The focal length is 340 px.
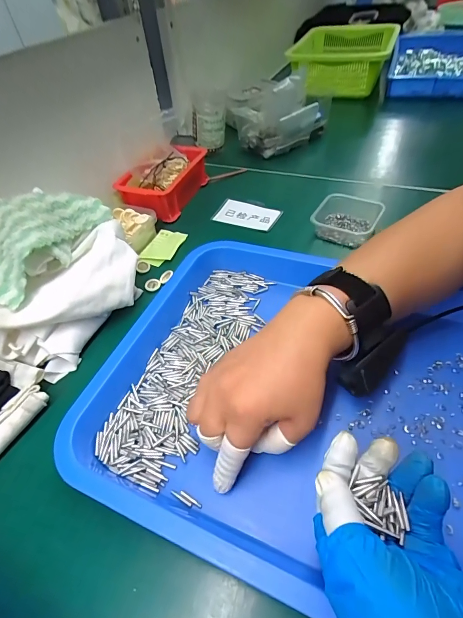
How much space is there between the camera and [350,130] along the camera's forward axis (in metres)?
0.893

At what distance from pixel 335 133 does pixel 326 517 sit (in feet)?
3.092

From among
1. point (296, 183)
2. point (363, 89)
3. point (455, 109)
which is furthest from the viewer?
point (363, 89)

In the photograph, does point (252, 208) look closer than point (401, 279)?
No

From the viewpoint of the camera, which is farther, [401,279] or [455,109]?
[455,109]

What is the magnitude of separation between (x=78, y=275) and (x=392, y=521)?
33.7 centimetres

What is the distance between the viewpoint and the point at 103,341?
0.380 metres

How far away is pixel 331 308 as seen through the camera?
25.1 centimetres

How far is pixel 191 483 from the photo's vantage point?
0.268m

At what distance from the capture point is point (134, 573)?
0.236 meters

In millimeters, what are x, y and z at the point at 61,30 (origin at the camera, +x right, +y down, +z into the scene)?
(-616, -1005, 1233)

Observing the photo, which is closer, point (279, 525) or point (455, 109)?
point (279, 525)

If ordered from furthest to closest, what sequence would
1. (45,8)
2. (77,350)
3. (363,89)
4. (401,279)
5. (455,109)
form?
(45,8)
(363,89)
(455,109)
(77,350)
(401,279)

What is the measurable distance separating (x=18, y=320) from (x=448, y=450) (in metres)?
0.383

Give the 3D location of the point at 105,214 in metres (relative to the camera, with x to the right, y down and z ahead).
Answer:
(-0.146, -0.110, 0.395)

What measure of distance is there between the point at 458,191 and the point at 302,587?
1.072 ft

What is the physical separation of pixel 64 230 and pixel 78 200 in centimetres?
4.1

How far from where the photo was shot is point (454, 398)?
0.963ft

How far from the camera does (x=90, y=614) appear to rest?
0.223 metres

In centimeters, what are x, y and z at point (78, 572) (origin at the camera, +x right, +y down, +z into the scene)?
(-10.7, 18.3, 23.8)

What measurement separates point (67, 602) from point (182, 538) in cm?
9.1

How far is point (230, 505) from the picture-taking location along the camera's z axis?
0.839ft

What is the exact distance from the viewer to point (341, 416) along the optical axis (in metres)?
0.291
